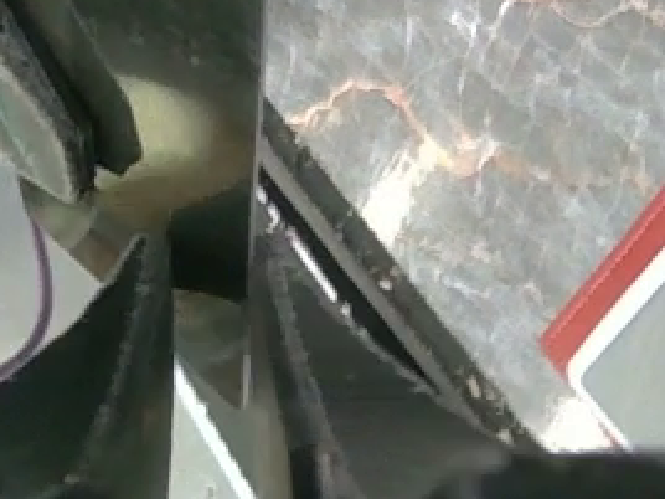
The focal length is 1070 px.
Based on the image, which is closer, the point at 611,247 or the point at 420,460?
the point at 420,460

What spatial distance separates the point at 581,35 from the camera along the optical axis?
314 millimetres

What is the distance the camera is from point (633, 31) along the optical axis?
300mm

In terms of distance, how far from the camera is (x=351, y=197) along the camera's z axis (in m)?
0.406

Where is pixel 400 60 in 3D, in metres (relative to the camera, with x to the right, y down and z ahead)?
(0.023, -0.066, 0.373)

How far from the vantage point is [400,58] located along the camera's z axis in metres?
0.372

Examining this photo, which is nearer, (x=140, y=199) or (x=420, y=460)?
(x=420, y=460)

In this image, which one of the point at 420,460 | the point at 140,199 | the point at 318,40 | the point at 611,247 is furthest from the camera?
the point at 318,40

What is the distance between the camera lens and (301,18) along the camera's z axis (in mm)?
410

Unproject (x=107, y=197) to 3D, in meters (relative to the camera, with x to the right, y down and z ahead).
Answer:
(-0.033, -0.008, 0.155)

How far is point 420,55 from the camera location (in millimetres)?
365

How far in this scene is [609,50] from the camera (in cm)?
30.8

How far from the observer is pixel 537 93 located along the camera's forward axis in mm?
330

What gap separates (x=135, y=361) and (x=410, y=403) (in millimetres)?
29

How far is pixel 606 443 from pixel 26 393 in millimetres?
271

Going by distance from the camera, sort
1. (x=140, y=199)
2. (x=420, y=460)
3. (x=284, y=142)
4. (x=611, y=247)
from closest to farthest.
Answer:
(x=420, y=460)
(x=140, y=199)
(x=611, y=247)
(x=284, y=142)

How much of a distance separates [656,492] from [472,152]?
0.323m

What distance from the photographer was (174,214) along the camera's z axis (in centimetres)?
14.8

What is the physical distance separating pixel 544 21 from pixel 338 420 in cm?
25.9

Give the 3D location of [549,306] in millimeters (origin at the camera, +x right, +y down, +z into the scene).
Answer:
(66, 17, 343)

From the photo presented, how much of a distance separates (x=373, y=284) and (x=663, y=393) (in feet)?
0.417

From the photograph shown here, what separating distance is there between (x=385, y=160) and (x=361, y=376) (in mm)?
296
